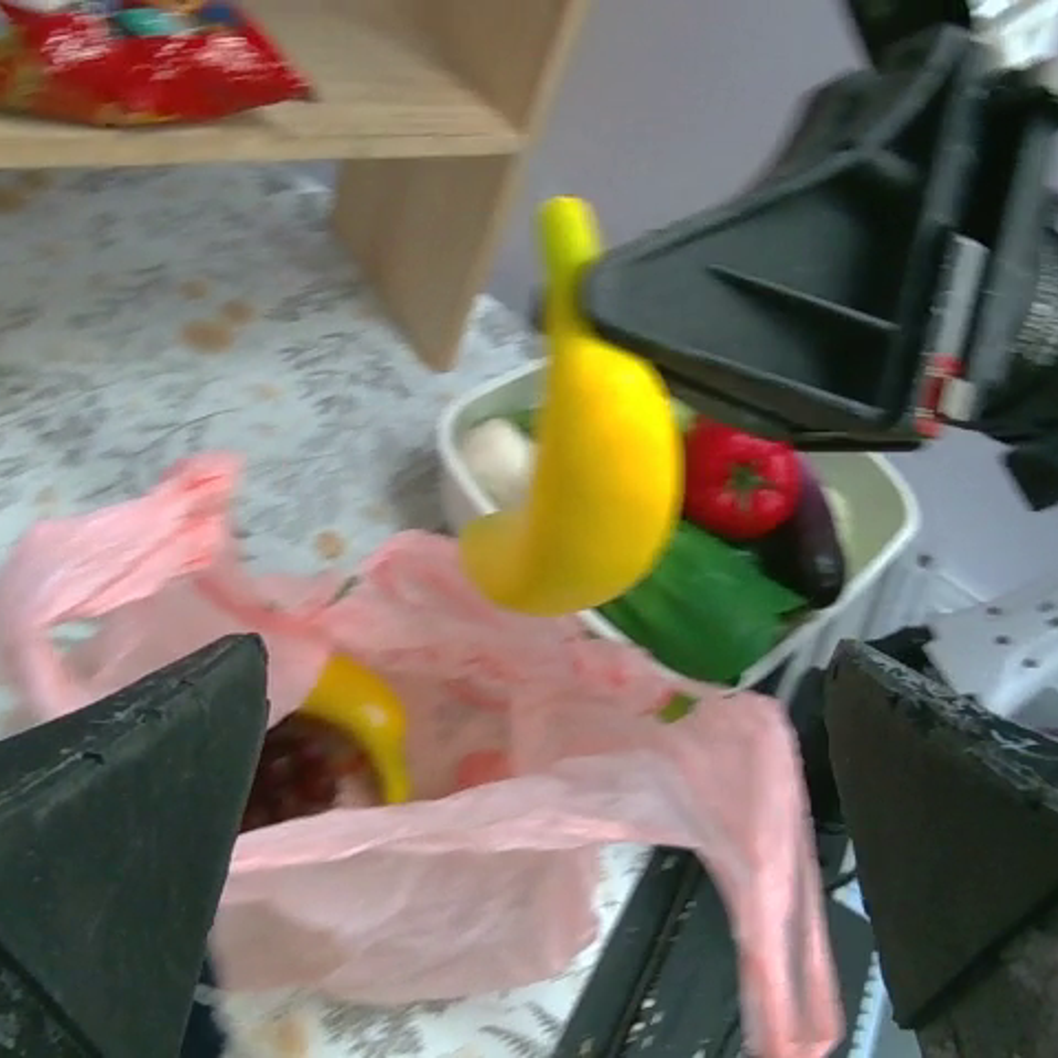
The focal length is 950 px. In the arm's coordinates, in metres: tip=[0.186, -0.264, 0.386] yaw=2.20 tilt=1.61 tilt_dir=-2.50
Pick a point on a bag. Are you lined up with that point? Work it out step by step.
Bag: at (413, 902)
Going straight down, the gripper lands: below the picture
Gap right in the picture ≈ 0.030 m
Gap up in the picture ≈ 0.046 m
Picture right, in the arm's axes = (cos(yaw), sin(yaw)) = (cos(2.20), sin(2.20)) = (-0.589, 0.808)
Picture up, in the arm's axes = (-sin(yaw), cos(yaw)) = (-0.808, -0.589)
Move = gap right · picture right + gap up · picture up = 0.030 · (-0.589, 0.808) + 0.046 · (-0.808, -0.589) = (-0.055, -0.003) m
Goal = tip + move = (0.186, -0.264) + (-0.055, -0.003) = (0.131, -0.267) m
Length of the move = √((-0.055)² + (-0.003)²) = 0.055 m
Lined up (within 0.02 m)? 0.055 ≥ 0.02, so no
